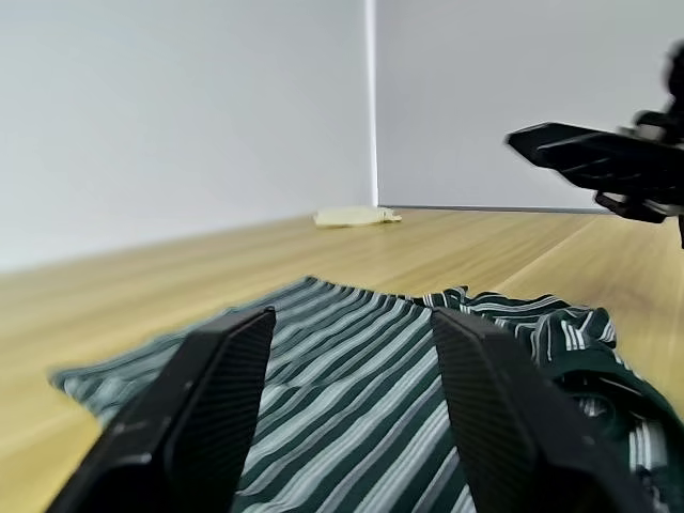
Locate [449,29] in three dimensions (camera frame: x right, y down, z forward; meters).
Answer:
(0.251, -0.616, 0.806)

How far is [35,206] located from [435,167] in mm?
880

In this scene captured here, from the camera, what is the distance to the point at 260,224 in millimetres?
806

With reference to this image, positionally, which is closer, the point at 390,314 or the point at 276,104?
the point at 390,314

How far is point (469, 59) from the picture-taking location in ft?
2.62

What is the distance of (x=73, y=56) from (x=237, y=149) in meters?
0.30

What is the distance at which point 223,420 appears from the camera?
0.220 ft

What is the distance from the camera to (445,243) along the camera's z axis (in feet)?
1.85

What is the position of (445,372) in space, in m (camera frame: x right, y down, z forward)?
(0.027, 0.027, 0.090)

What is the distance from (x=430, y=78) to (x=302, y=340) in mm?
857

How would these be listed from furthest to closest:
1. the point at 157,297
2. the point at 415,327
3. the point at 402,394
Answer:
the point at 157,297 > the point at 415,327 > the point at 402,394

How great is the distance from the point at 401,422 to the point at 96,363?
0.26 m

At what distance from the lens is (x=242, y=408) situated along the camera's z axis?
75 millimetres

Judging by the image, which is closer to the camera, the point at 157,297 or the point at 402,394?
the point at 402,394

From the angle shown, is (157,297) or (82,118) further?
(82,118)

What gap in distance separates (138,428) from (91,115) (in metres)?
0.71

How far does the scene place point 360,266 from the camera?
18.74 inches

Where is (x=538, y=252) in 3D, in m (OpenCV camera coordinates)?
(0.285, -0.036, 0.487)

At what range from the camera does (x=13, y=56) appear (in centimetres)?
46.5

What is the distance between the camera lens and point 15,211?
0.51m

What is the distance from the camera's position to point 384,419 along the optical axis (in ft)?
0.65

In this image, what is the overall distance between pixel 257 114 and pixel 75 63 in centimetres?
32.6

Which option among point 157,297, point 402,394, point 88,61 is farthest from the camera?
point 88,61
